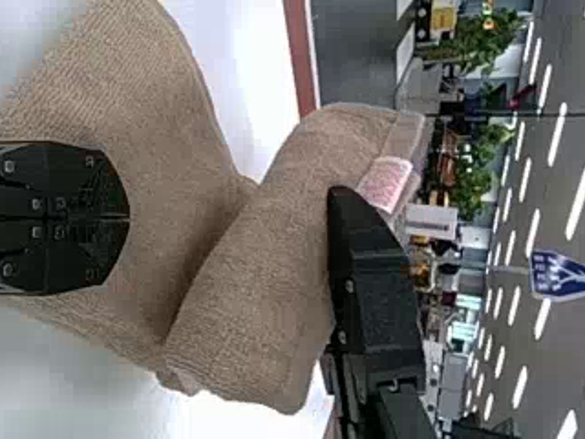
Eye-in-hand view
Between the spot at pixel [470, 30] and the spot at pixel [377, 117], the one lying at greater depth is the spot at pixel [470, 30].
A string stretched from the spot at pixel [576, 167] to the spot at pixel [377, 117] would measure 7.73m.
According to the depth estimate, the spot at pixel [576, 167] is 6.53m from the camera.
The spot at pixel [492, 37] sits 8.08m from the camera.
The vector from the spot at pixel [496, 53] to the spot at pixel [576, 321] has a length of 5.40m.
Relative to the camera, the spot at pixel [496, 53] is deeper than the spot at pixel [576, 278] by 5.34m.
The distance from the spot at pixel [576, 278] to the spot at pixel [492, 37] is 6.88m.
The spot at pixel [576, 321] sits 5.49m from the camera.
